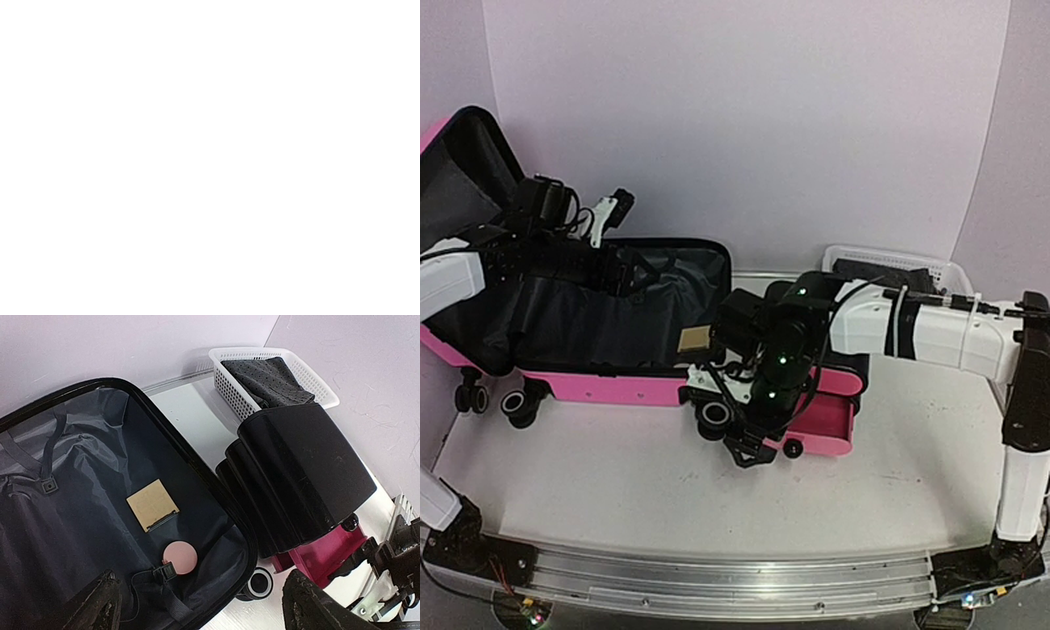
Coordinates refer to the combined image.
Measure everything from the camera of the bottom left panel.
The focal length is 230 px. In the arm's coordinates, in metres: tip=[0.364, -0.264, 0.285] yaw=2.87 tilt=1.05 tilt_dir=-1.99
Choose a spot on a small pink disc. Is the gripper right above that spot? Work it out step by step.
Small pink disc: pixel (178, 557)
Where the gripper would land: (165, 594)
Offset right in the image: about 0.023 m
Offset up in the image: about 0.062 m
Image right, in the arm's axes = (cos(yaw), sin(yaw)) = (cos(2.87), sin(2.87)) = (-0.963, 0.268)
Image up, in the arm's axes = (-sin(yaw), cos(yaw)) = (-0.268, -0.963)
Move = offset right * image right + offset up * image up = 0.023 * (-0.963, 0.268) + 0.062 * (-0.268, -0.963) = (-0.039, -0.054) m
New position = tip + move = (0.364, -0.264) + (-0.039, -0.054) = (0.325, -0.318) m
Length of the move = sqrt((-0.039)^2 + (-0.054)^2) = 0.067 m
Lined up (within 0.02 m)? 0.067 >= 0.02, so no
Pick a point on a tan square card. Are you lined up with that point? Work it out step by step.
Tan square card: pixel (152, 505)
Where the gripper would land: (165, 594)
Offset right in the image: about -0.026 m
Offset up in the image: about 0.144 m
Image right, in the arm's axes = (cos(yaw), sin(yaw)) = (cos(2.87), sin(2.87)) = (-0.963, 0.268)
Image up, in the arm's axes = (-sin(yaw), cos(yaw)) = (-0.268, -0.963)
Move = offset right * image right + offset up * image up = -0.026 * (-0.963, 0.268) + 0.144 * (-0.268, -0.963) = (-0.014, -0.146) m
New position = tip + move = (0.364, -0.264) + (-0.014, -0.146) = (0.350, -0.410) m
Length of the move = sqrt((-0.014)^2 + (-0.146)^2) = 0.147 m
Lined up (within 0.02 m)? 0.147 >= 0.02, so no
